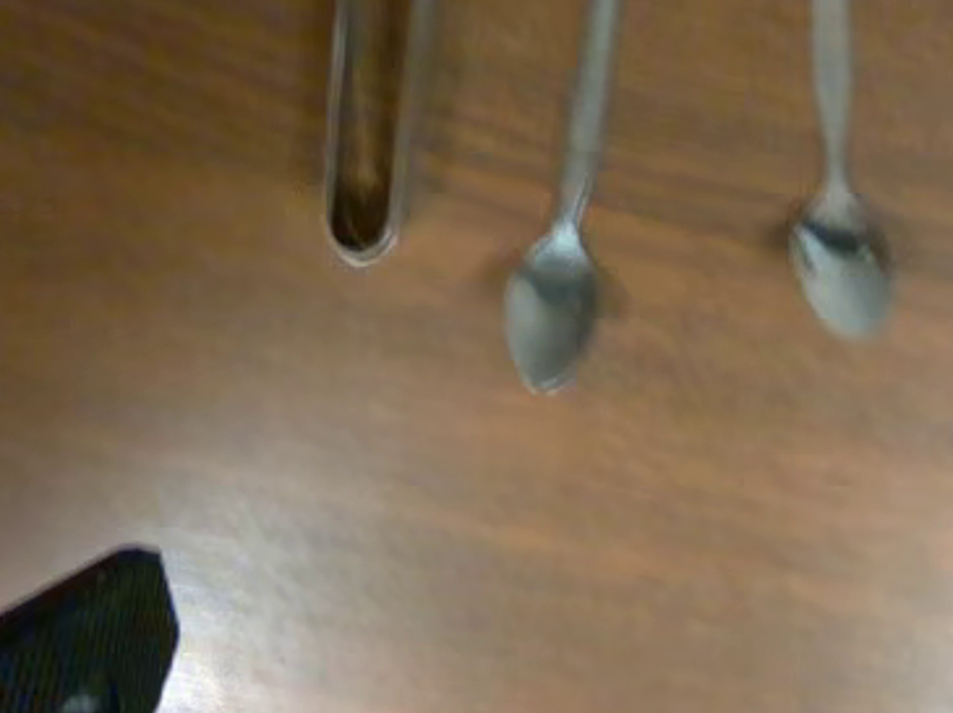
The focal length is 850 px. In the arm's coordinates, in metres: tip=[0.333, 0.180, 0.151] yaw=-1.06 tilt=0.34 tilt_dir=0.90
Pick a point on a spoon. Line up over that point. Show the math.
Spoon: pixel (557, 283)
Where the gripper would land: (647, 327)
Offset right in the picture ~ -0.027 m
Offset up in the picture ~ 0.013 m
Picture right, in the arm's axes = (cos(yaw), sin(yaw)) = (cos(-1.06), sin(-1.06)) = (0.489, -0.872)
Picture up, in the arm's axes = (-sin(yaw), cos(yaw)) = (0.872, 0.489)
Move = offset right * picture right + offset up * picture up = -0.027 * (0.489, -0.872) + 0.013 * (0.872, 0.489) = (-0.002, 0.030) m
Target = tip + move = (0.333, 0.180) + (-0.002, 0.030) = (0.331, 0.210) m
Distance to move = sqrt((-0.002)**2 + 0.030**2) = 0.030 m
Already lined up (within 0.02 m)? 0.030 >= 0.02, so no
